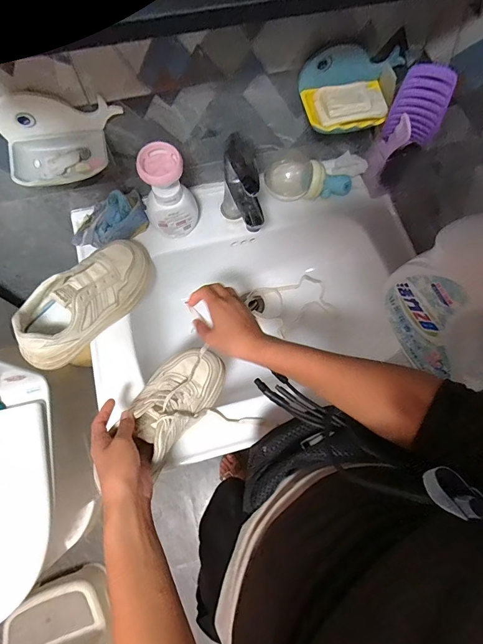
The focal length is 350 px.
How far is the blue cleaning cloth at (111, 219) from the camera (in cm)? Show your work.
Opposite edges: (73, 239), (147, 217)
True size ≈ 13.5 cm
Apparent size = √((147 - 73)² + (239 - 217)²) = 77 px
Distance = focal length × true size / apparent size = 350 × 13.5 / 77 = 61.4 cm
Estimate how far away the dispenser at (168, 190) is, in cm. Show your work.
Opposite edges: (150, 143), (181, 237)
True size ≈ 16.2 cm
Apparent size = √((181 - 150)² + (237 - 143)²) = 99 px
Distance = focal length × true size / apparent size = 350 × 16.2 / 99 = 57.3 cm
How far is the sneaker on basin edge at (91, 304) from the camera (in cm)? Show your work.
Opposite edges: (137, 240), (32, 367)
True size ≈ 25.7 cm
Apparent size = √((137 - 32)² + (367 - 240)²) = 165 px
Distance = focal length × true size / apparent size = 350 × 25.7 / 165 = 54.5 cm
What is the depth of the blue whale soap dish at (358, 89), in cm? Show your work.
Opposite edges: (297, 88), (395, 88)
True size ≈ 14.4 cm
Apparent size = 395 - 297 = 98 px
Distance = focal length × true size / apparent size = 350 × 14.4 / 98 = 51.4 cm
